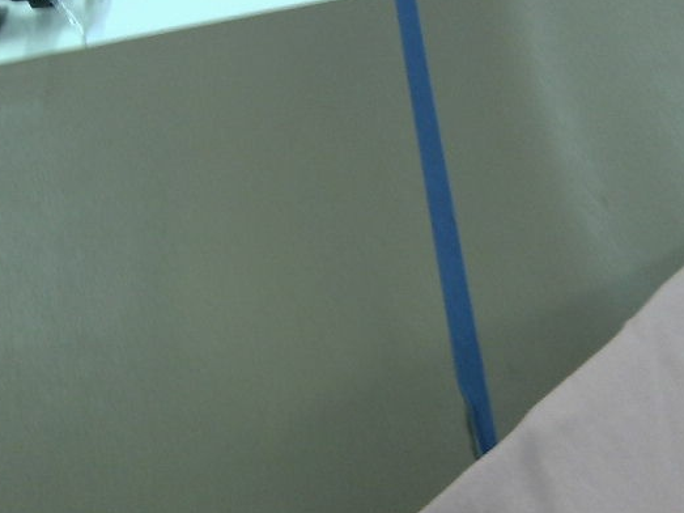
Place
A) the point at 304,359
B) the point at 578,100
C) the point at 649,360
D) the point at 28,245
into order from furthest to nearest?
the point at 28,245 → the point at 578,100 → the point at 304,359 → the point at 649,360

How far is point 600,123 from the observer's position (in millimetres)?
255

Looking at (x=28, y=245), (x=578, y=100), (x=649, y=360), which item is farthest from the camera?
(x=28, y=245)

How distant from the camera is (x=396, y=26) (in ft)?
0.97

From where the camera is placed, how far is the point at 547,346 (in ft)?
0.73

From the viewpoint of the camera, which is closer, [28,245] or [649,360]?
[649,360]

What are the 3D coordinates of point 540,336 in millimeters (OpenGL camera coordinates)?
(73, -30, -224)

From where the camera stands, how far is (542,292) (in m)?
0.23

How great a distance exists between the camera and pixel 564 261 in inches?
9.19

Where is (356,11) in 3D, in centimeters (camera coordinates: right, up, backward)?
(0.7, 12.2, -30.4)

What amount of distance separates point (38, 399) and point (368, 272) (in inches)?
5.72

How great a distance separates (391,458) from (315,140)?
14.2 cm

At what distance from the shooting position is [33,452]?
0.787 ft

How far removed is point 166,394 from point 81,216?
0.10 meters

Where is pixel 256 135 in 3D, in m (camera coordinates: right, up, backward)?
(-0.040, 0.057, -0.284)

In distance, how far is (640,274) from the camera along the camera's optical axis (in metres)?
0.23

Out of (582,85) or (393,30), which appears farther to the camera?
(393,30)

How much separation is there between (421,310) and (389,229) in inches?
1.49

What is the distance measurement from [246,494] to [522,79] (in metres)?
0.21

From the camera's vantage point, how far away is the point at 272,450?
224 millimetres

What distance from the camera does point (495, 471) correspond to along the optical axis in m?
0.19

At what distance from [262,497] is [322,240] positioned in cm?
10.3
